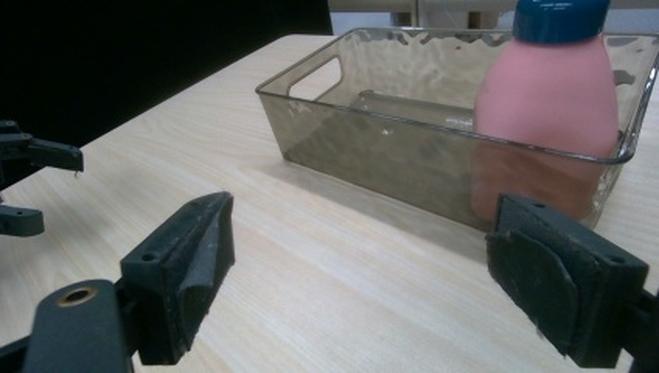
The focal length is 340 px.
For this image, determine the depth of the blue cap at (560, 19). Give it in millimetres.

149 mm or so.

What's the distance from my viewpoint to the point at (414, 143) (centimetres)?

Approximately 21.4 cm.

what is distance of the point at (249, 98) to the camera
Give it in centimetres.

Somewhere near 47.6 cm.

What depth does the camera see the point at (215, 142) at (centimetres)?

Approximately 40.1 cm.

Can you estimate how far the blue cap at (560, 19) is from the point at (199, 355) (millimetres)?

About 260 mm apart.

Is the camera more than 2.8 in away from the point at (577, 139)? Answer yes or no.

Yes

